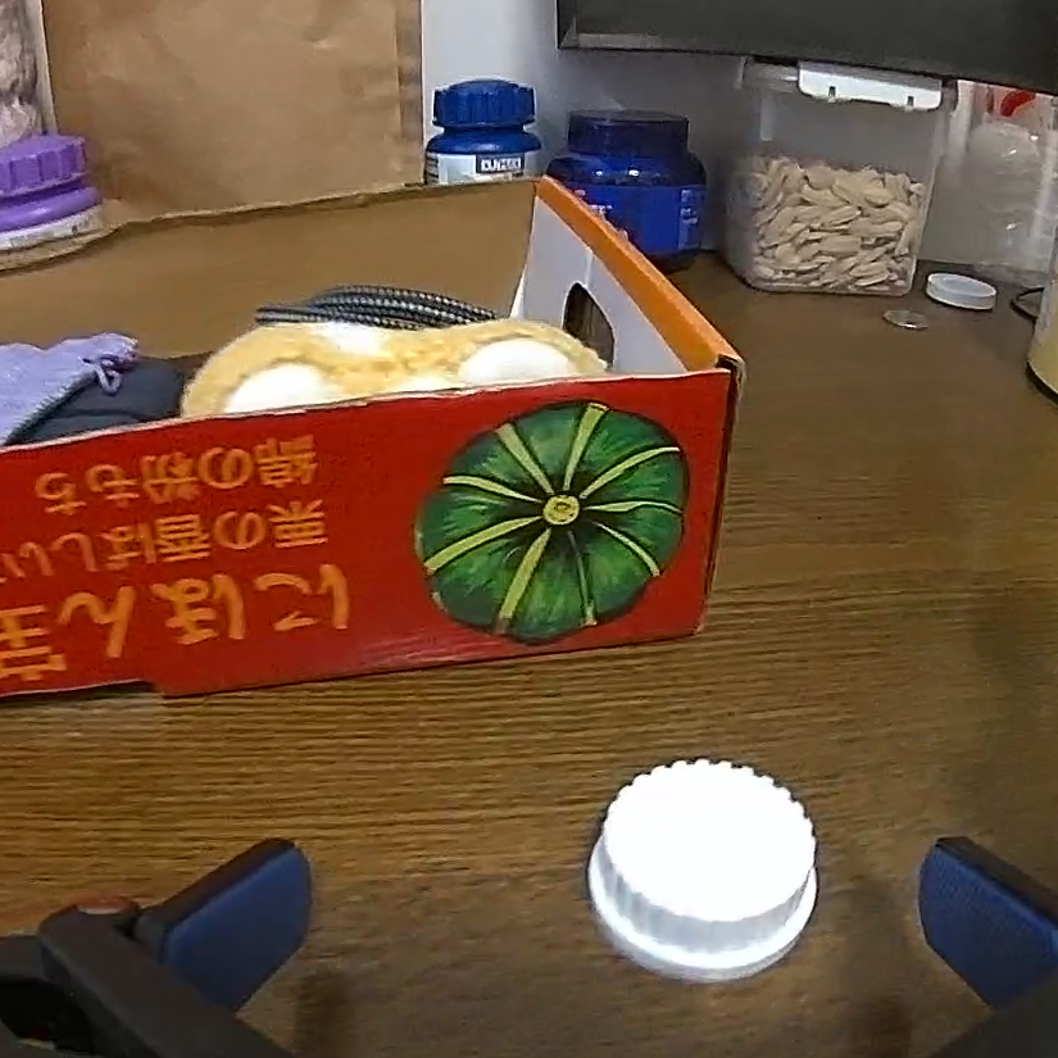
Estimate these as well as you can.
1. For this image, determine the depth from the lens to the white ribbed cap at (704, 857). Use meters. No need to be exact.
It's 0.16m away.
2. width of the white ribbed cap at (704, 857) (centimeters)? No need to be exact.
Around 4cm, I'd say.
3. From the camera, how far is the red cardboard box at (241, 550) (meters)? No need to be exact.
The red cardboard box at (241, 550) sits about 0.18m away.
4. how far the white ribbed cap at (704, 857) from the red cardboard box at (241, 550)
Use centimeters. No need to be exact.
11cm
